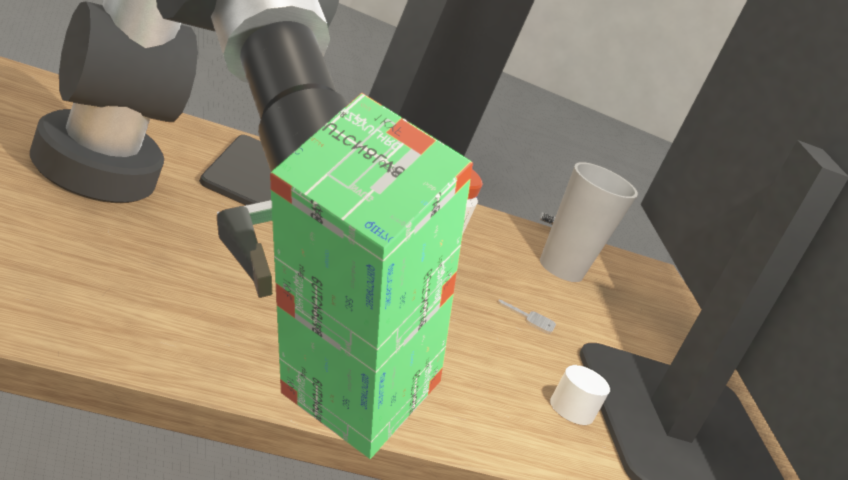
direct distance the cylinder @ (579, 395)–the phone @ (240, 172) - 15.8 in.
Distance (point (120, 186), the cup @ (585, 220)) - 18.8 in.
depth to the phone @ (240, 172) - 49.7 in.
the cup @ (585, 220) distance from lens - 52.5 in.
